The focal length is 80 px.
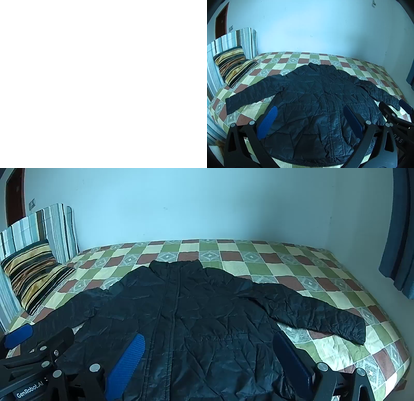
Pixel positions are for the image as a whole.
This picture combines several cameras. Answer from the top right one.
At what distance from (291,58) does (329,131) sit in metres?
0.712

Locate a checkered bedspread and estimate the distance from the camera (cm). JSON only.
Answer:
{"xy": [290, 64], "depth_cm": 65.8}

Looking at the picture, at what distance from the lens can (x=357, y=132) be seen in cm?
6.4

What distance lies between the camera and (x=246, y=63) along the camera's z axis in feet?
1.911

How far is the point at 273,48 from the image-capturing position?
3.008 ft

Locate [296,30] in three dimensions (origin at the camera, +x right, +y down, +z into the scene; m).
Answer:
(-0.170, -0.619, 0.774)

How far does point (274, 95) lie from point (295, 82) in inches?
5.29

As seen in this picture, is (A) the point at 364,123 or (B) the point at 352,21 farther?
(B) the point at 352,21

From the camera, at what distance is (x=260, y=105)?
322 mm

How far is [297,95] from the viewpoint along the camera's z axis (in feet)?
1.190

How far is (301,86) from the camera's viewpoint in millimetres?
421

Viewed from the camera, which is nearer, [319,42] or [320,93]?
[320,93]

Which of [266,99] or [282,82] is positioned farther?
[282,82]

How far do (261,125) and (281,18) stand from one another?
3.518 feet

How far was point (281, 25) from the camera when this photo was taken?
72.8 cm

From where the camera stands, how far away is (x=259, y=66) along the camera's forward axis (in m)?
0.634

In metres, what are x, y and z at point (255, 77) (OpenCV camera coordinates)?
(-0.425, -0.050, 0.506)

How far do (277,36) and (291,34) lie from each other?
187mm
